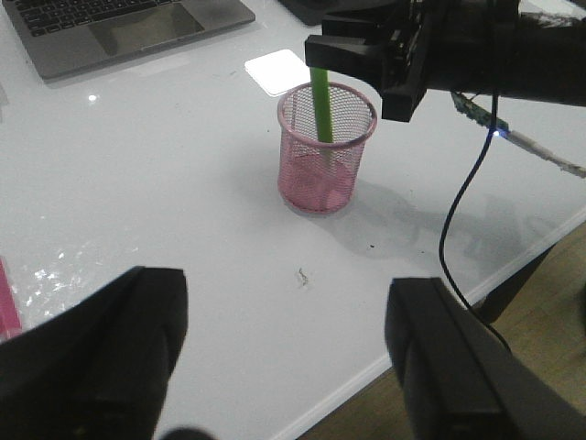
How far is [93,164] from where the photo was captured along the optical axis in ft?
1.550

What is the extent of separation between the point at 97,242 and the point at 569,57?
0.401 metres

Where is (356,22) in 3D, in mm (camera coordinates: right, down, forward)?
(49, -137, 349)

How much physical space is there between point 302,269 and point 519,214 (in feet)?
0.775

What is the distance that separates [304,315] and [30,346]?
32.0 centimetres

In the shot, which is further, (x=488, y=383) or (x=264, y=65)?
(x=264, y=65)

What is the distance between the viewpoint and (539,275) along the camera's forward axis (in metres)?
1.364

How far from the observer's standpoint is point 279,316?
38.0cm

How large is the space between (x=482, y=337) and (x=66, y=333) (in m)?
0.077

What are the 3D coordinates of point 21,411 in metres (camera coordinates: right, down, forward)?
(-0.038, 0.030, 0.064)

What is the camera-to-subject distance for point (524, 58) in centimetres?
30.3

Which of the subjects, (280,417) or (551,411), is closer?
(551,411)

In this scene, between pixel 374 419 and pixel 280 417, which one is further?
pixel 374 419

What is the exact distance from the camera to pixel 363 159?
1.643 ft

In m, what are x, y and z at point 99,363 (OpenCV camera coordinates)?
(-0.034, 0.028, 0.079)

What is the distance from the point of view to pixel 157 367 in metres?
0.089

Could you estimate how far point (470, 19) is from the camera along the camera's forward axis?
0.310 meters

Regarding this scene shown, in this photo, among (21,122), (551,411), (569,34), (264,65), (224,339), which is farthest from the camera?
(264,65)

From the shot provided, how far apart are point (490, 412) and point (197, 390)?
30.9cm

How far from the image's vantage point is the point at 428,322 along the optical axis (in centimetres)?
9.3

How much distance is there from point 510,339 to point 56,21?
1263 millimetres

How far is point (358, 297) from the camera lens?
0.395 metres

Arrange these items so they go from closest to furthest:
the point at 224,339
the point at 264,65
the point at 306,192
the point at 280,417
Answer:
the point at 280,417, the point at 224,339, the point at 306,192, the point at 264,65
